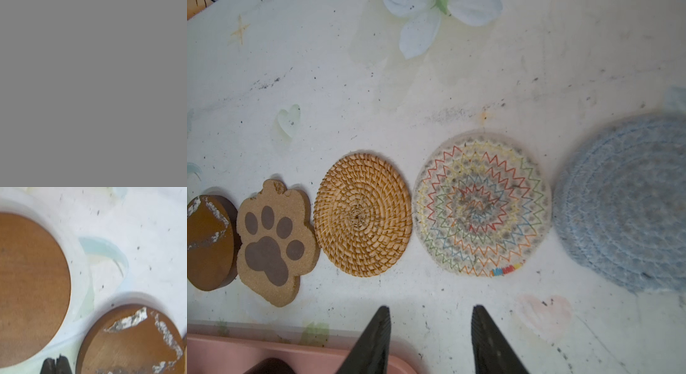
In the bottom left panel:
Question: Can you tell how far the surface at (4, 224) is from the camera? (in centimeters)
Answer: approximately 15.0 cm

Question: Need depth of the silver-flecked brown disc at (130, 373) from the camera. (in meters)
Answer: approximately 0.216 m

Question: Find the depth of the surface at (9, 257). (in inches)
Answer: approximately 6.2 in

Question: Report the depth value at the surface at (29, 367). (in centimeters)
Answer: approximately 18.7 cm

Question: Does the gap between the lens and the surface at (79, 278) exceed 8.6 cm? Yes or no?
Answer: yes

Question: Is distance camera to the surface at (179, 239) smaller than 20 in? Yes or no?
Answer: yes

